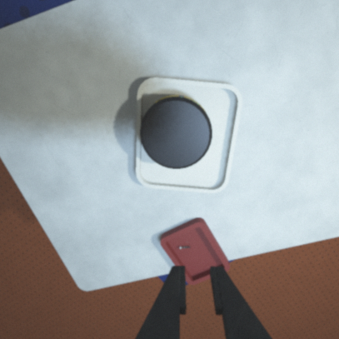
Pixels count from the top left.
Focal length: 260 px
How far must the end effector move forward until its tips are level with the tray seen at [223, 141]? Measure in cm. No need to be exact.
about 24 centimetres
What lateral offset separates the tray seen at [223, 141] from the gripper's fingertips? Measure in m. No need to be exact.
right 0.05 metres
